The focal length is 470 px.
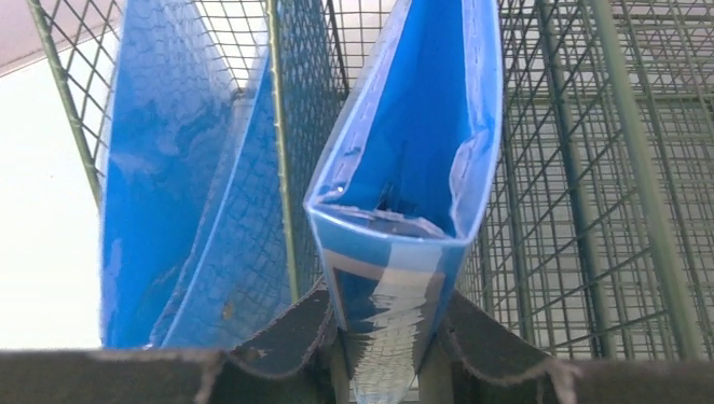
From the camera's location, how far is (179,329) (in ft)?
0.511

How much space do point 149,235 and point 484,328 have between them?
15.4 cm

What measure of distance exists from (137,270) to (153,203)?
0.119 feet

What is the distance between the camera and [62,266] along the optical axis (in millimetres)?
348

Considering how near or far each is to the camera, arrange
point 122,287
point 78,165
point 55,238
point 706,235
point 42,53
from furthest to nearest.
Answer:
point 42,53 > point 78,165 > point 55,238 > point 706,235 > point 122,287

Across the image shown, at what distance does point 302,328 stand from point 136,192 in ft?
0.443

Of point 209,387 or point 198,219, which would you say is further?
point 198,219

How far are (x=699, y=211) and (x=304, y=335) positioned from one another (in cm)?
36.2

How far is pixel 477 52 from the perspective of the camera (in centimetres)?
6.9

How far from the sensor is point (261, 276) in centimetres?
19.0

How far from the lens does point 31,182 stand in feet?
1.245

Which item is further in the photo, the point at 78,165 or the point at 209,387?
the point at 78,165

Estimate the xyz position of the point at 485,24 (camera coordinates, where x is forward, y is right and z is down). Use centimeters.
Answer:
(6.9, 1.9, -2.7)

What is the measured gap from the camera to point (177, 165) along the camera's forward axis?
0.236 meters

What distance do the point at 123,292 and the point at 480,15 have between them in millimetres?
153

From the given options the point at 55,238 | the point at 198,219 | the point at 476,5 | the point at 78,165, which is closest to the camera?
the point at 476,5

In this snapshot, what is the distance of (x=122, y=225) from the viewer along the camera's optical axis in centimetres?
18.0

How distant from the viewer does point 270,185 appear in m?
0.193

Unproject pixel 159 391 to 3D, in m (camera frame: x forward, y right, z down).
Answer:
(0.033, -0.014, 0.013)

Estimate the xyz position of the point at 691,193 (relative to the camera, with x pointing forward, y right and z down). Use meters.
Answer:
(0.334, 0.255, -0.007)

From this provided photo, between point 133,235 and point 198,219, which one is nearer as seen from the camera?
point 133,235

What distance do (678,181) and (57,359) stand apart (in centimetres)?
34.1

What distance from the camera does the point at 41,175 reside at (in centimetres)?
38.2
